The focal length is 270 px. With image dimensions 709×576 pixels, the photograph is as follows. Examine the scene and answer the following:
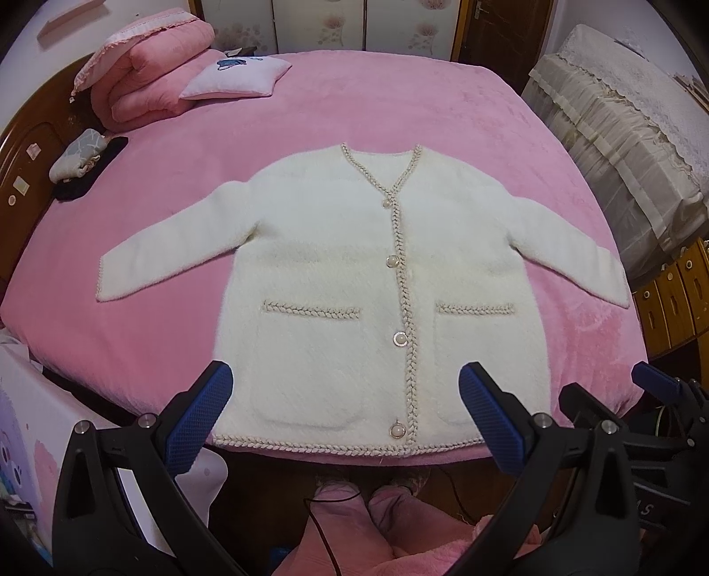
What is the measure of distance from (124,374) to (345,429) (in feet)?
1.615

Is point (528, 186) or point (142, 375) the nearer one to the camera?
point (142, 375)

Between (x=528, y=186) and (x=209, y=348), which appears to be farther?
(x=528, y=186)

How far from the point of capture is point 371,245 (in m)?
0.564

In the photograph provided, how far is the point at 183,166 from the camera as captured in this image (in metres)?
0.750

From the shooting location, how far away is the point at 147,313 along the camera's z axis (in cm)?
50.0

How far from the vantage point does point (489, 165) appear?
2.497 feet

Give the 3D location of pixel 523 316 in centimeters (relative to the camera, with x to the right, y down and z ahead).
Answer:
(37.3, 5.8, 49.6)

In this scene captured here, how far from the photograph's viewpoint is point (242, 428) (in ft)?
1.331

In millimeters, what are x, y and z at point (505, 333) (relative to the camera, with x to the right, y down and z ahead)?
(313, 88, 479)

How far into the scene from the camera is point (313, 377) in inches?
17.87

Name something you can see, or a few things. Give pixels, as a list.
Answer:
- pink bed [399, 98]

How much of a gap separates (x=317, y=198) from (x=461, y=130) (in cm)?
68.6

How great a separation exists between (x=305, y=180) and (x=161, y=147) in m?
0.752

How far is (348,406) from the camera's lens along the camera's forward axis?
0.430 metres

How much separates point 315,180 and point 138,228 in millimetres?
551

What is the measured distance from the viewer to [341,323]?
1.642 ft
